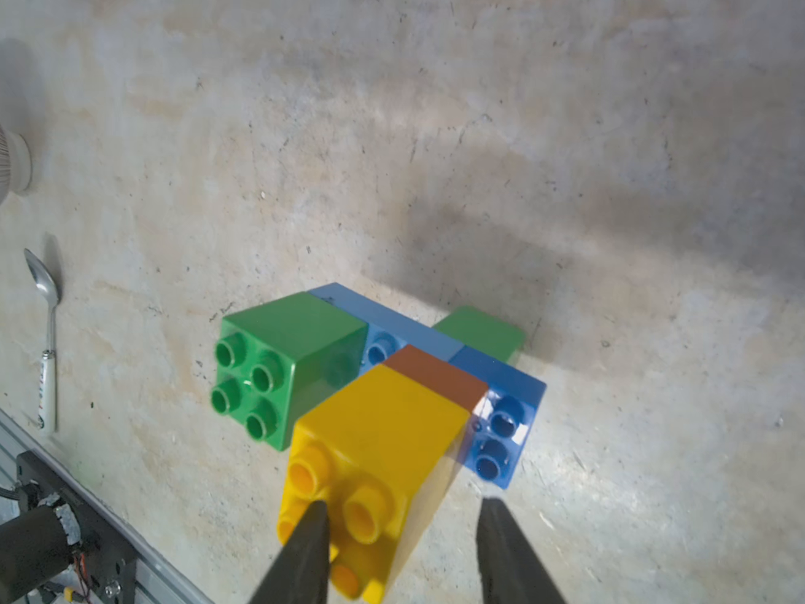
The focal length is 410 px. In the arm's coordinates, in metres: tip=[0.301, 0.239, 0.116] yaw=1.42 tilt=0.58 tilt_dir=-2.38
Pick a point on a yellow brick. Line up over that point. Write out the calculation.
Yellow brick: at (377, 423)
Spot straight below the gripper: (414, 508)
Error right in the image ≈ -0.008 m
Error up in the image ≈ 0.018 m
Image right, in the arm's axes = (cos(yaw), sin(yaw)) = (cos(1.42), sin(1.42)) = (0.150, 0.989)
Image up, in the arm's axes = (-sin(yaw), cos(yaw)) = (-0.989, 0.150)
Move = error right * image right + error up * image up = -0.008 * (0.150, 0.989) + 0.018 * (-0.989, 0.150) = (-0.019, -0.005) m
Target = tip + move = (0.301, 0.239) + (-0.019, -0.005) = (0.282, 0.234) m
Distance to move = sqrt((-0.019)^2 + (-0.005)^2) = 0.01965 m
Lined up before moving (within 0.02 m)? 0.01965 < 0.02, so yes
